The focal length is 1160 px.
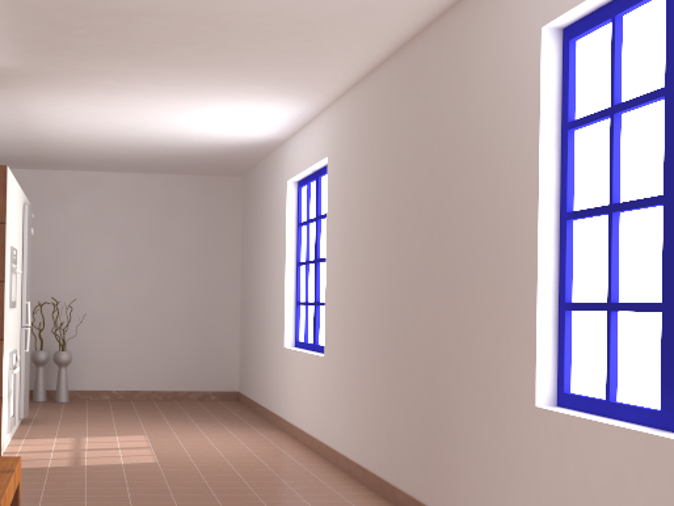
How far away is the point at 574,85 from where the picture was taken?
4.44 metres

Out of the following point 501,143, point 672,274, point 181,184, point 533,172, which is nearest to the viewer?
point 672,274

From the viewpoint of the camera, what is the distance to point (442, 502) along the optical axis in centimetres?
550

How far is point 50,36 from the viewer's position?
6.21 meters

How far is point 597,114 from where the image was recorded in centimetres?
418

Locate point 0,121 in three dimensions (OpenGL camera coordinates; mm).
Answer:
(-2681, 1052, -9167)

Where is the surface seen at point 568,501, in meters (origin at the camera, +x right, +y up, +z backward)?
(0.81, -0.87, -4.10)

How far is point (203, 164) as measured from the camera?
11896 millimetres

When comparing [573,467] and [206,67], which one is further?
[206,67]

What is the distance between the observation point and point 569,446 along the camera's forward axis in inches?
161

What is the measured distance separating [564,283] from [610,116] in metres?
0.68

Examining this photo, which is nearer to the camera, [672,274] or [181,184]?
[672,274]

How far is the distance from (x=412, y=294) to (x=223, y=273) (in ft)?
23.0

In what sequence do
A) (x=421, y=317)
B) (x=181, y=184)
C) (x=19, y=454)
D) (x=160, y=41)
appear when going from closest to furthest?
(x=421, y=317), (x=160, y=41), (x=19, y=454), (x=181, y=184)

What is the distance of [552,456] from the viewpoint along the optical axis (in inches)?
167

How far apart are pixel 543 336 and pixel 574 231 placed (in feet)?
1.36

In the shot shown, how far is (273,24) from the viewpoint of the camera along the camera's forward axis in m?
5.93

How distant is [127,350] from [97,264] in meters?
1.01

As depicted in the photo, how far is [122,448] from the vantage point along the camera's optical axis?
8.37m

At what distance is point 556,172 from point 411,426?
205cm

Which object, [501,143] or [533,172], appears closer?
[533,172]

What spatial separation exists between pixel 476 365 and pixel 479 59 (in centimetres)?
134

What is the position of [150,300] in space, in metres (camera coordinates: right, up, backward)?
(-2.06, -0.53, -12.71)
